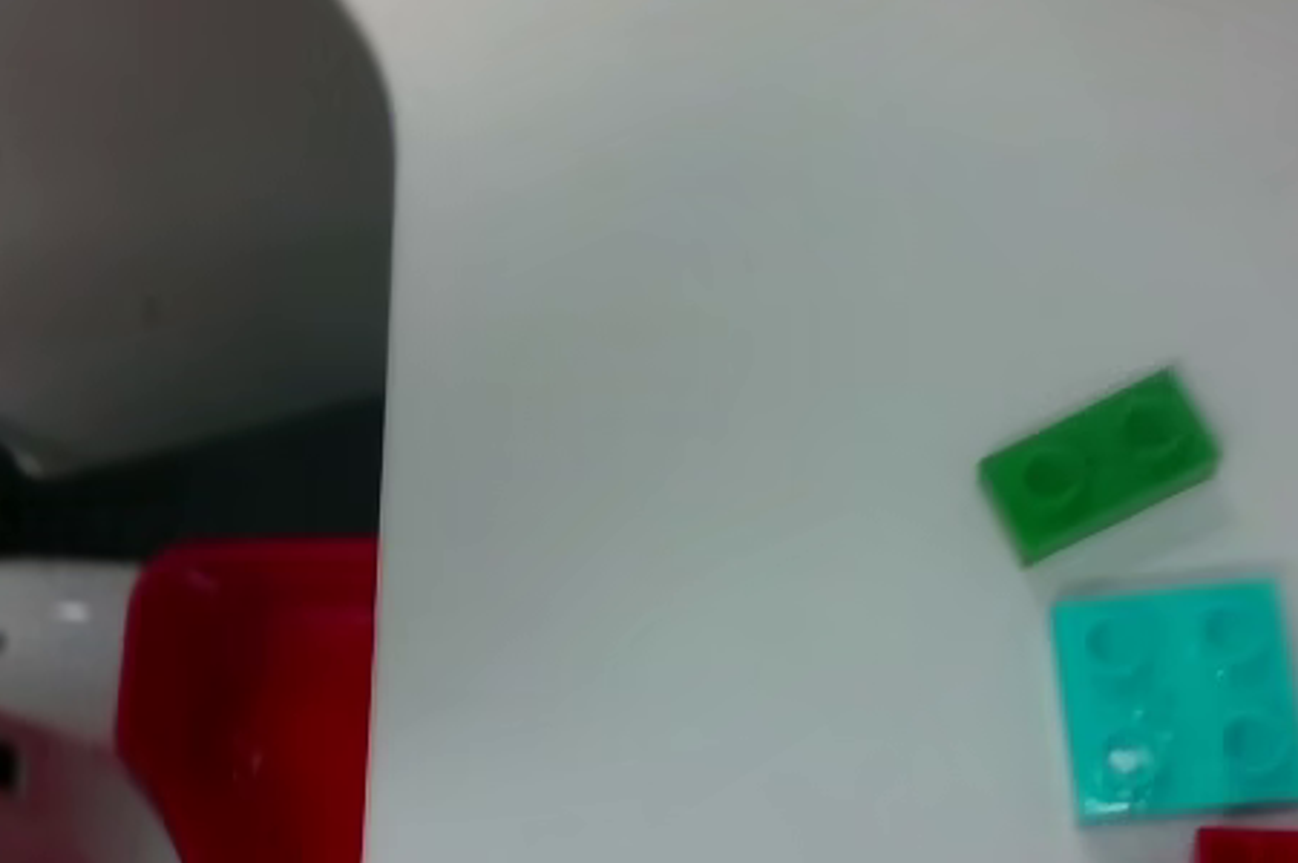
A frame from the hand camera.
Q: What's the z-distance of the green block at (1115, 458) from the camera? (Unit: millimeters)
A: 254 millimeters.
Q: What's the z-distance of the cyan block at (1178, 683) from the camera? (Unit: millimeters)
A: 244 millimeters.
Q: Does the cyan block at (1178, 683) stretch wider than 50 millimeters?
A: No.
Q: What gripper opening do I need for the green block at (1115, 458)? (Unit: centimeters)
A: 1.7 centimeters.
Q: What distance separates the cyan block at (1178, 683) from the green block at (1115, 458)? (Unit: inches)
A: 1.4 inches.
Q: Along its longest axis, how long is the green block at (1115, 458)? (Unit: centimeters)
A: 3.2 centimeters.
